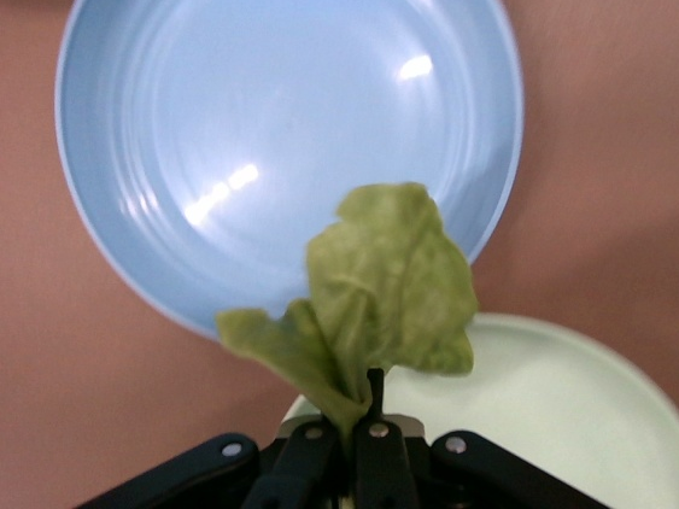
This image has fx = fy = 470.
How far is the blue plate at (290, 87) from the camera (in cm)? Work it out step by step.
Actual size: about 19.8 cm
Opposite edges: (57, 134), (521, 134)
Size in the image = 521 - 57 = 464 px
Distance = focal length * actual size / size in the image = 470 * 19.8 / 464 = 20.1 cm
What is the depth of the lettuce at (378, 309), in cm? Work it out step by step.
Actual size: about 6.1 cm
Opposite edges: (296, 387), (452, 241)
Size in the image = sqrt((452 - 296)^2 + (387 - 241)^2) = 214 px
Distance = focal length * actual size / size in the image = 470 * 6.1 / 214 = 13.4 cm
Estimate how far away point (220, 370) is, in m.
0.24
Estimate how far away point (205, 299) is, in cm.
21.7
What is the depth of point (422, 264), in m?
0.14
